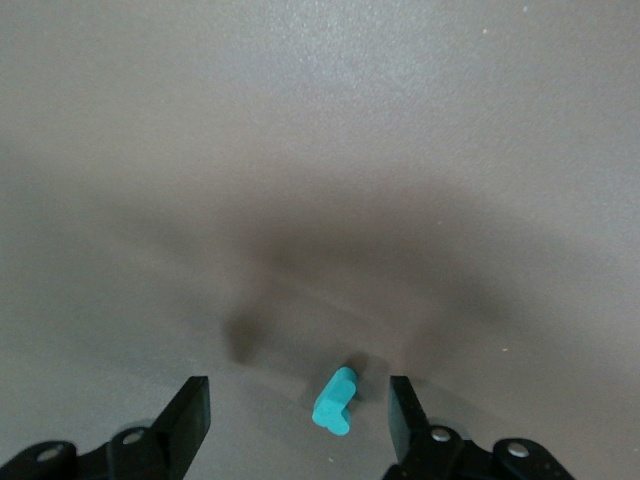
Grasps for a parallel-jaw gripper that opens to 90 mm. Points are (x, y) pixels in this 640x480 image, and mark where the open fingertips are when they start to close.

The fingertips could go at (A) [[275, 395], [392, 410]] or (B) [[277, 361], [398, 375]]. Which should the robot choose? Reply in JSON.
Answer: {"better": "A", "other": "slips"}

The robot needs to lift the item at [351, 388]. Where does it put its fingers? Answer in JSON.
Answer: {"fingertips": [[289, 388], [379, 402]]}

